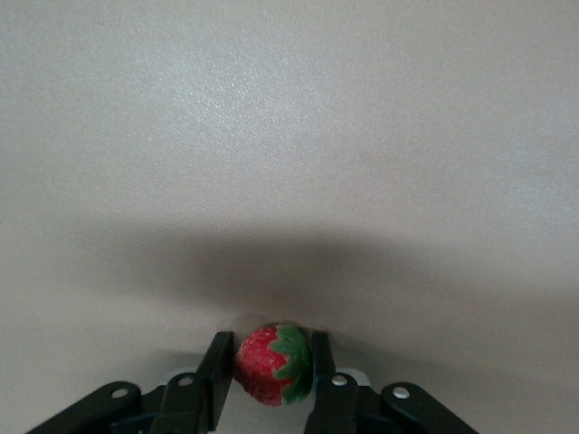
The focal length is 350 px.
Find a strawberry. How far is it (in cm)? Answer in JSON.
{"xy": [274, 357], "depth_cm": 12.8}
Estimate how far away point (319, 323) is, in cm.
15.0
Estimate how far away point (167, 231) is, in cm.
14.1
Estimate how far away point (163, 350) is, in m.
0.146
